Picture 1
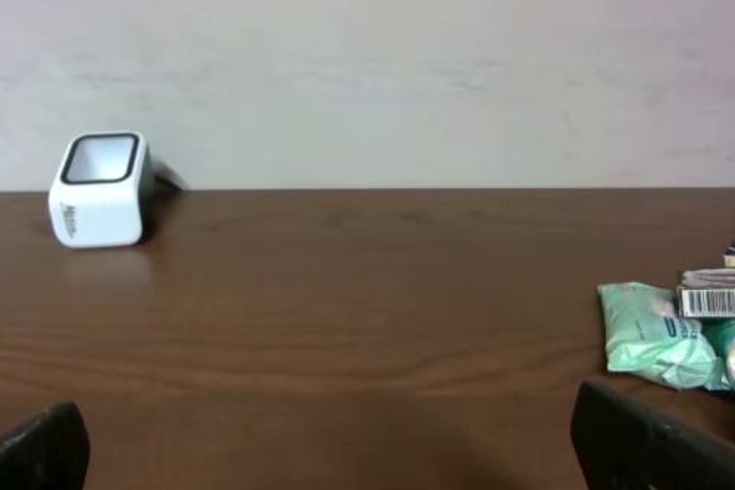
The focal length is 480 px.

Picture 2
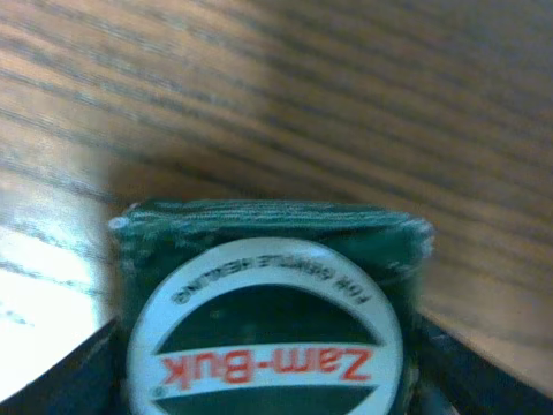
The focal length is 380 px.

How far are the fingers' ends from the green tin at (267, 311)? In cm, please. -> The straight-line distance between the gripper tips and the green tin at (267, 311) is 2.9 cm.
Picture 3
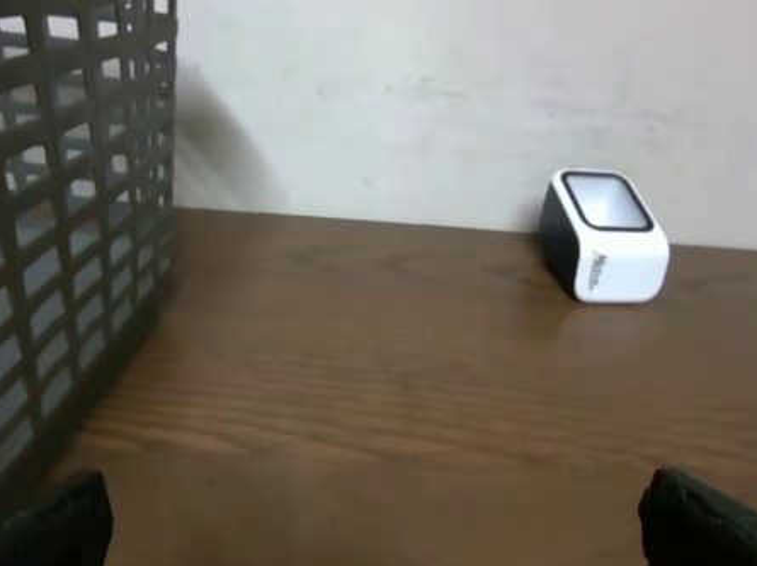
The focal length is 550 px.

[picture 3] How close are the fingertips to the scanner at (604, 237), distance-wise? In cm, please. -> Measured from the fingertips, the scanner at (604, 237) is 43.1 cm away.
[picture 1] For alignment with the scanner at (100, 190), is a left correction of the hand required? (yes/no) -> yes
